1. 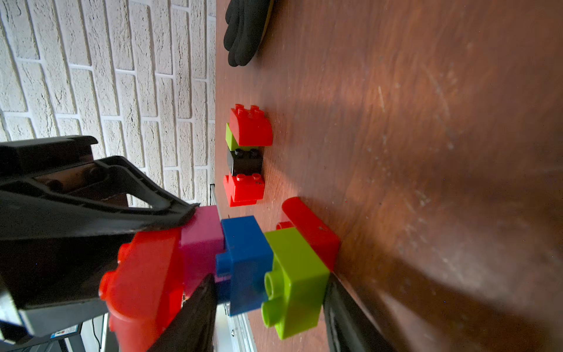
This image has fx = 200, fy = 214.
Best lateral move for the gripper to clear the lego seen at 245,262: right.
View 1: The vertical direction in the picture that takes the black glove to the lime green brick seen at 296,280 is down.
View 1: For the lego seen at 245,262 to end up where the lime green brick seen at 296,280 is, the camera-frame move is 2 cm right, 0 cm down and 1 cm back.
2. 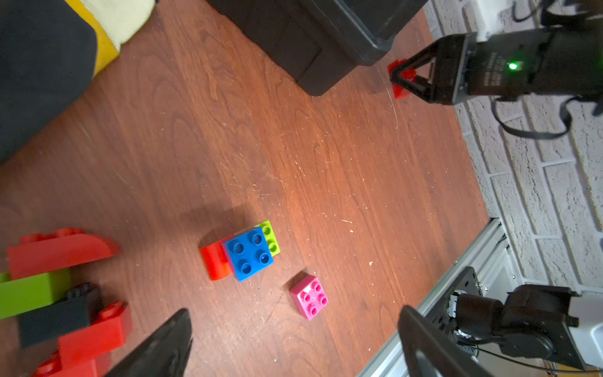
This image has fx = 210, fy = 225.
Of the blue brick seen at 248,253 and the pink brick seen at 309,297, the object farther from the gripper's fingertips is the pink brick.
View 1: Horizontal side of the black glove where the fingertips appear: right
